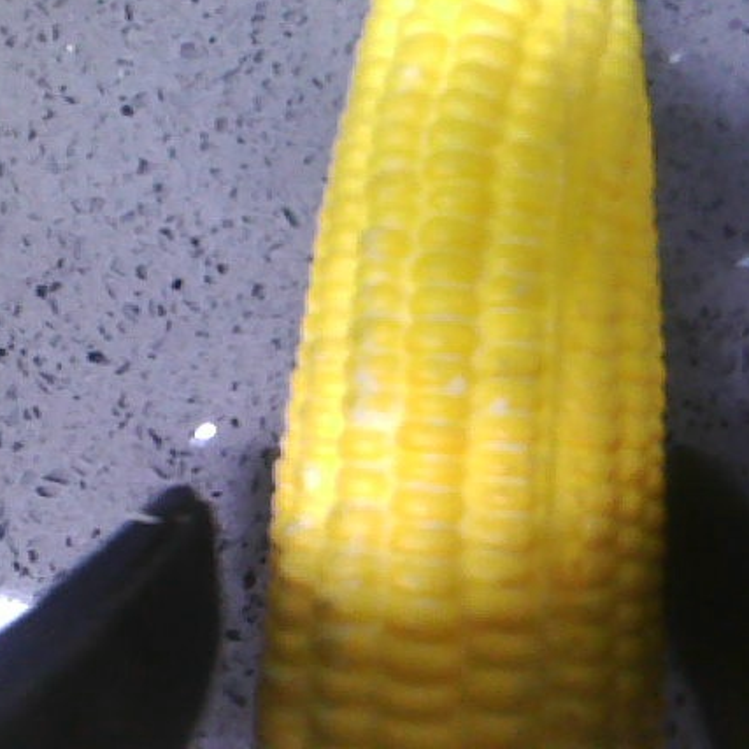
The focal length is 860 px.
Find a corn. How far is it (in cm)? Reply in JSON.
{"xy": [465, 528], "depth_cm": 9.3}
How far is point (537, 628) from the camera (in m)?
0.09
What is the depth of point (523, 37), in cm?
10.4
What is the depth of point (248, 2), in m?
0.15
